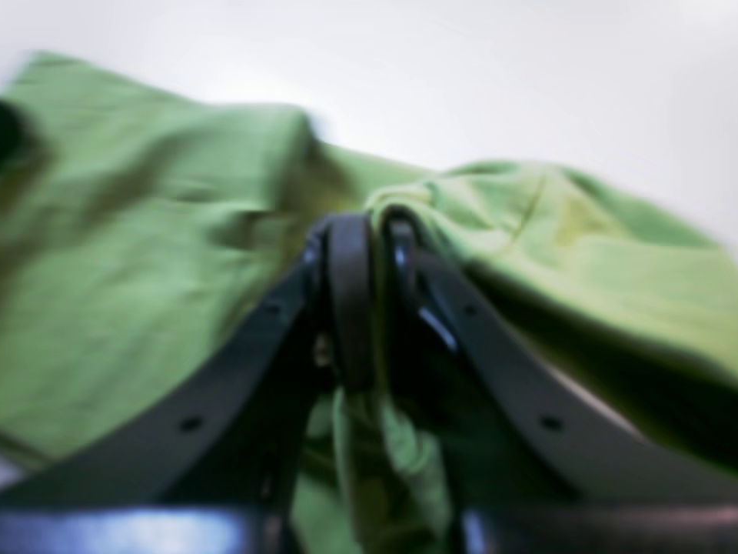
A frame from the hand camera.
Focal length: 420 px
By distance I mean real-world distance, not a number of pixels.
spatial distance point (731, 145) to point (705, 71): 5 centimetres.
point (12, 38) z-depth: 27 centimetres.
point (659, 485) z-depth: 5 centimetres.
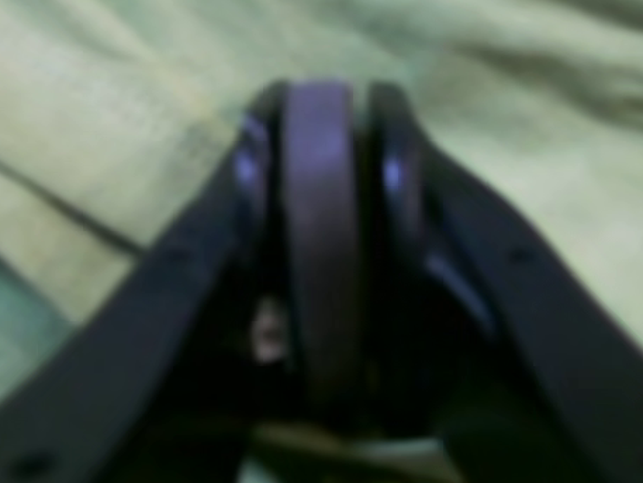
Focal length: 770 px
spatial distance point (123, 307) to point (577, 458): 4 centimetres.
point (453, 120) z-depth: 12 centimetres.
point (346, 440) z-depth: 10 centimetres.
